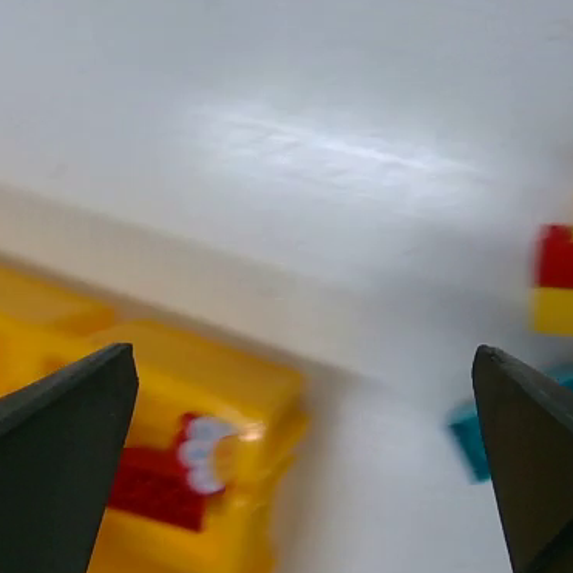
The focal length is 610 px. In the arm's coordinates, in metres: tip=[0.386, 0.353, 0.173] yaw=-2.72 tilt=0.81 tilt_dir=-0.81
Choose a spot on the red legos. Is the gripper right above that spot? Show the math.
Red legos: at (156, 485)
Spot straight below the gripper: (419, 286)
Error right in the picture ~ -0.136 m
Error up in the picture ~ -0.112 m
Picture right, in the arm's axes = (cos(yaw), sin(yaw)) = (cos(-2.72), sin(-2.72)) = (-0.912, -0.409)
Picture up, in the arm's axes = (-sin(yaw), cos(yaw)) = (0.409, -0.912)
Move = error right * picture right + error up * picture up = -0.136 * (-0.912, -0.409) + (-0.112) * (0.409, -0.912) = (0.078, 0.158) m
New position = tip + move = (0.386, 0.353) + (0.078, 0.158) = (0.464, 0.511) m
Distance to move = sqrt(0.078**2 + 0.158**2) = 0.176 m
Lined up (within 0.02 m)? 0.176 >= 0.02, so no
